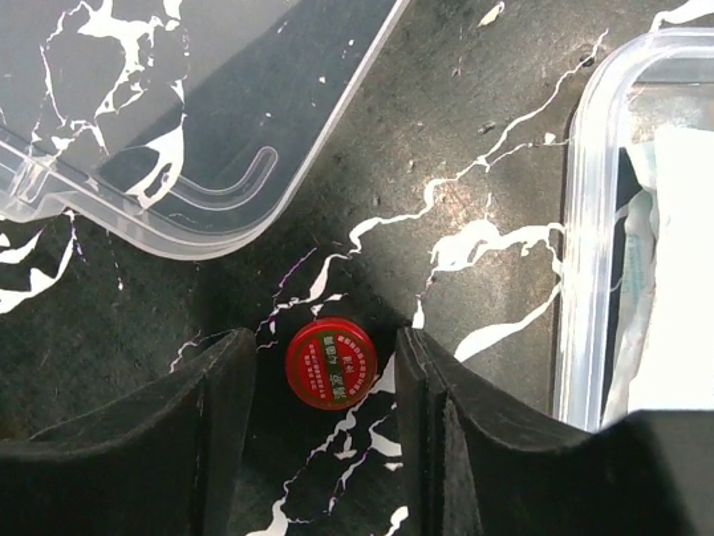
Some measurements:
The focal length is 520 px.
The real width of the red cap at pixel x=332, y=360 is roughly 2.6 centimeters.
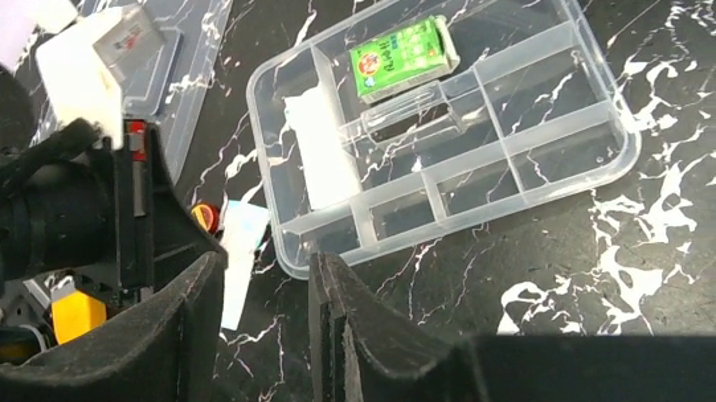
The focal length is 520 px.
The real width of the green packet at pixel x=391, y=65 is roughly 3.7 centimeters.
